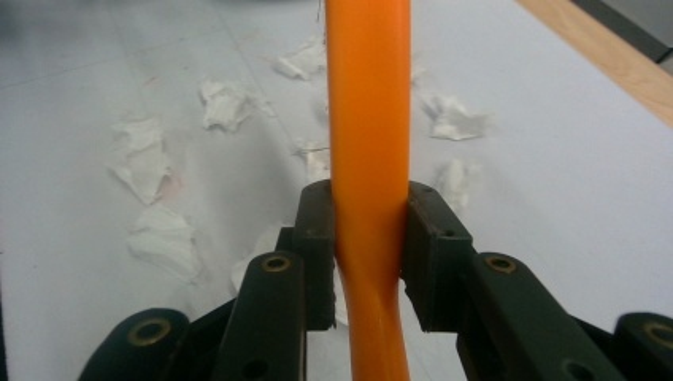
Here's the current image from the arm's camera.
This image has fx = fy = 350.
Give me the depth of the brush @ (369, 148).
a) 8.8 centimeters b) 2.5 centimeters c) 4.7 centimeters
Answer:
a
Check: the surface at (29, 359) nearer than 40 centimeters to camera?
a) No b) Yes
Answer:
b
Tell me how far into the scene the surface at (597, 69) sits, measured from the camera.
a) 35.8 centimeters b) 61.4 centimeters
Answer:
a
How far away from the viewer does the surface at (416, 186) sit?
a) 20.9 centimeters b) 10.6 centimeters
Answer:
b
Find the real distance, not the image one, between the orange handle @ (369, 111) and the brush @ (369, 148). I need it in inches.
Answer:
0.4 inches
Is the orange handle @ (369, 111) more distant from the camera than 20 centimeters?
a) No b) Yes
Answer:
a
